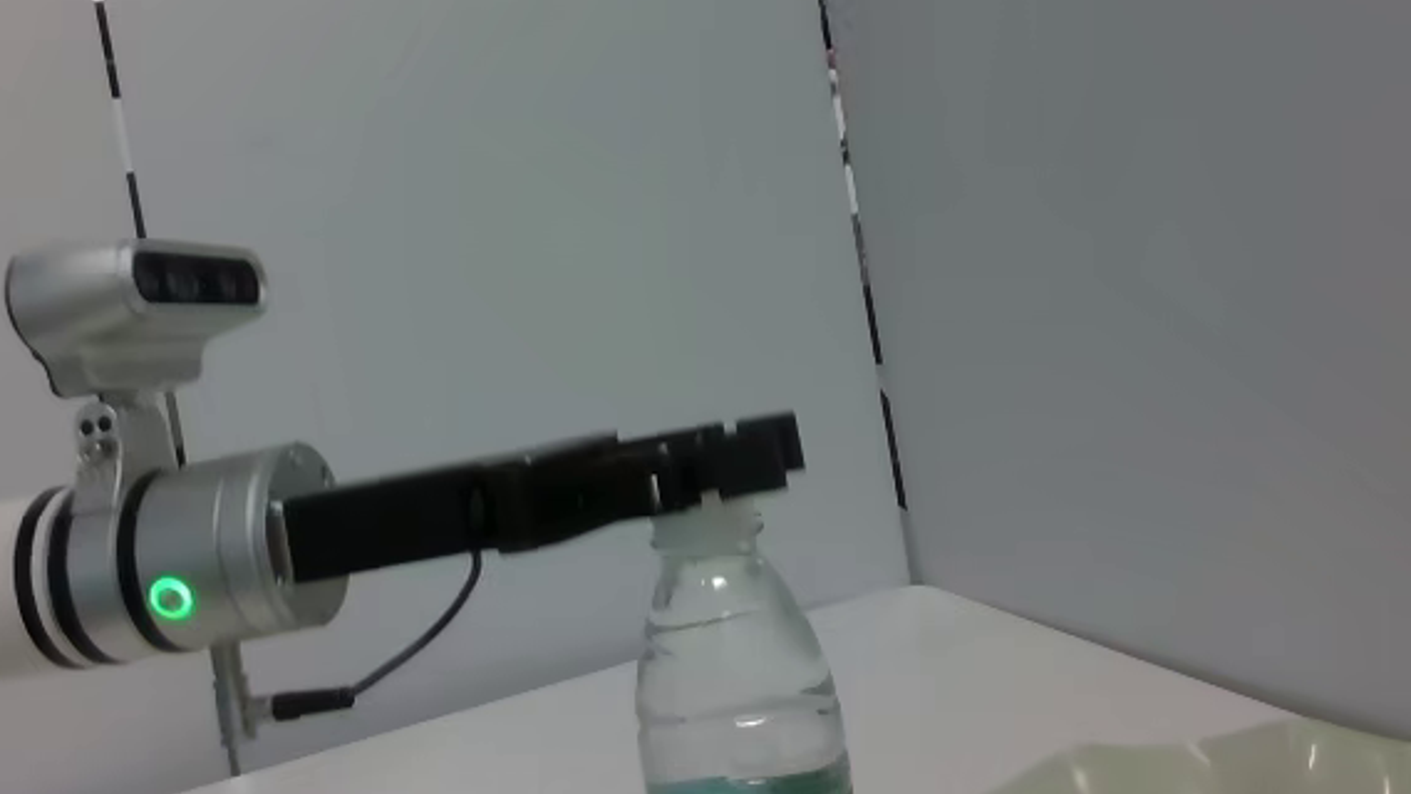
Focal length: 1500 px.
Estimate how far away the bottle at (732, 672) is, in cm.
44.1
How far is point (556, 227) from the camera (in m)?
0.85
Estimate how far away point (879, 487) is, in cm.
91.5
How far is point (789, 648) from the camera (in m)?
0.43
